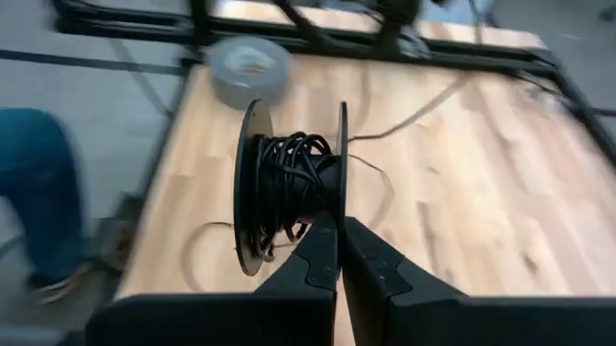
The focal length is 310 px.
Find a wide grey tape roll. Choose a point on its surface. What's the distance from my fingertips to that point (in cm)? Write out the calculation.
Where the fingertips would meet: at (339, 227), depth ≈ 10.9 cm
Wide grey tape roll: at (248, 61), depth ≈ 54.3 cm
Forward = object depth - fingertip depth = 54.3 - 10.9 = 43.4 cm
Right of the fingertips ≈ -11.7 cm
Down from the fingertips ≈ -21.6 cm
Distance = √(forward² + right² + down²) = √(43.4² + (-11.7)² + (-21.6)²) = 49.9 cm
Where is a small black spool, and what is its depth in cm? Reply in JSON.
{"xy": [290, 187], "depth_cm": 12.1}
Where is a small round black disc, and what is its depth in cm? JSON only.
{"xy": [257, 119], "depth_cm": 12.7}
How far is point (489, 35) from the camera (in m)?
0.729
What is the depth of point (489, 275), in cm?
38.8
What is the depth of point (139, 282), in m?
0.344
